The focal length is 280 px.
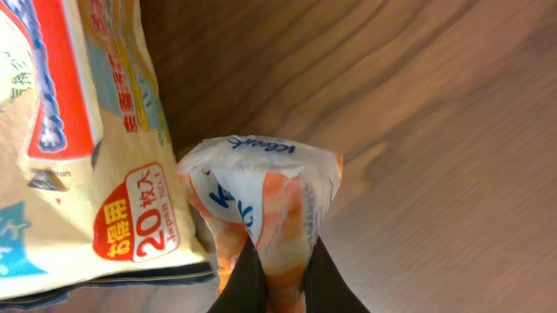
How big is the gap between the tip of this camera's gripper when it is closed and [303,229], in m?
0.03

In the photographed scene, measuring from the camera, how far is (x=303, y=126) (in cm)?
15.2

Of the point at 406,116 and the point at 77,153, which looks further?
the point at 406,116

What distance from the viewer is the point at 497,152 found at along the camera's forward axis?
0.549ft

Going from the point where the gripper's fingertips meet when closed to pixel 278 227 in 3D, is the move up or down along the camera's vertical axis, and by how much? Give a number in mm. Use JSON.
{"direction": "up", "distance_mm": 17}

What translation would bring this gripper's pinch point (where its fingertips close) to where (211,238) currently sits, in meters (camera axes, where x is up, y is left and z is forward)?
(-0.010, 0.034, 0.056)

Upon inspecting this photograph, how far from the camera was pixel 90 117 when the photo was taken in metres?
0.09

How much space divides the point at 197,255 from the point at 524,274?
0.647 ft

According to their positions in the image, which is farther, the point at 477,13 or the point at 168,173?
the point at 477,13

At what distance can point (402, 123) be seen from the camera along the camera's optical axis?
6.28 inches

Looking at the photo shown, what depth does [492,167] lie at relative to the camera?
0.17 m

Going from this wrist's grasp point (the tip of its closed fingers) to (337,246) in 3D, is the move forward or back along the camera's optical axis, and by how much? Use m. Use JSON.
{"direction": "forward", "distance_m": 0.063}

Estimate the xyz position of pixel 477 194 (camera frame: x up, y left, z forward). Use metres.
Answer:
(-0.023, -0.120, 0.167)

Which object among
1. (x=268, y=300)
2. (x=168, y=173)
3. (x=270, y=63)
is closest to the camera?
(x=268, y=300)

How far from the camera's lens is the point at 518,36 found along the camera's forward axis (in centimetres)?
16.5

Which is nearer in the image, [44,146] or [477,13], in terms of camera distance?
[44,146]

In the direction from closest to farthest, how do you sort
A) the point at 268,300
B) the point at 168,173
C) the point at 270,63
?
the point at 268,300 → the point at 168,173 → the point at 270,63

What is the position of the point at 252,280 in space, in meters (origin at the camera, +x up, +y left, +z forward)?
(-0.029, 0.005, 0.064)

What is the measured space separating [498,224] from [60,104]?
225 millimetres

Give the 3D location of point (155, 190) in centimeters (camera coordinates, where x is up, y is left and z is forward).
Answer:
(-1.4, 4.9, 11.3)

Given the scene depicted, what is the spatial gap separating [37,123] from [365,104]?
0.14m

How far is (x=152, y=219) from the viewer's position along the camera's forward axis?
110 mm

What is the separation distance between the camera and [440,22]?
15.9cm

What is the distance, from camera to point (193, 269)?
14.6 centimetres

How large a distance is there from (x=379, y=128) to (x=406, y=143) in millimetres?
18

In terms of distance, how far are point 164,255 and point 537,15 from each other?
24.2 centimetres
